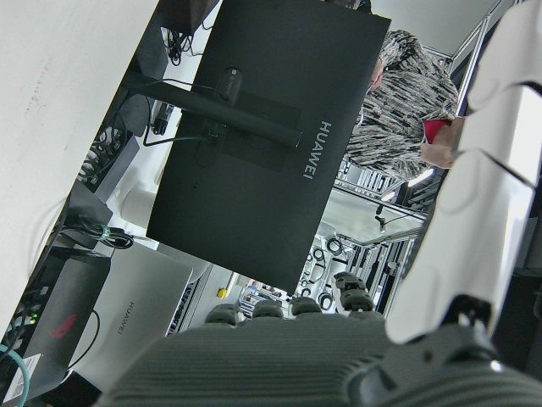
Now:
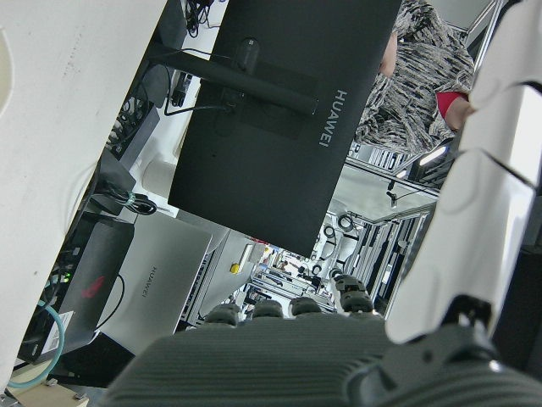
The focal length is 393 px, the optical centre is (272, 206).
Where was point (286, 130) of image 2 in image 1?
[270, 161]
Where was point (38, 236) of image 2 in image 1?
out of view
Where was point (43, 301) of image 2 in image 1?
[6, 346]
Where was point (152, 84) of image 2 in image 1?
[130, 114]
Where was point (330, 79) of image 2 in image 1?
[314, 110]
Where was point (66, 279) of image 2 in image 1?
[32, 320]
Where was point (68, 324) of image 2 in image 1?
[34, 368]
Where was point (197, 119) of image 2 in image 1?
[177, 151]
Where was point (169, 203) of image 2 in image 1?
[148, 235]
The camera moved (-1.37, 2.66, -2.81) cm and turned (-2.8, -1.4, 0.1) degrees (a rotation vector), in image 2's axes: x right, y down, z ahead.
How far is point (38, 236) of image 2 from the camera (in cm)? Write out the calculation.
Same point in image 1: out of view, so can't triangulate
Depth by eye ≈ 49.7 cm
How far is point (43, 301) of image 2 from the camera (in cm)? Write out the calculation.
Same point in image 1: (6, 346)
Lens distortion: small
With the camera's turn undone = (6, 346) rotated by (2.8, 1.4, -0.1) degrees = (24, 323)
Shift in y = 323 − 301 = 22 px
Pixels from centre = 323 − 206 = 117 px
Depth = (focal length × move down − pixels from centre × move ahead) / shift = (393 × 2.66 − 117 × (-2.81)) / 22 = (1045.38 − (-328.77)) / 22 = 1374.15 / 22 = 62.5 cm
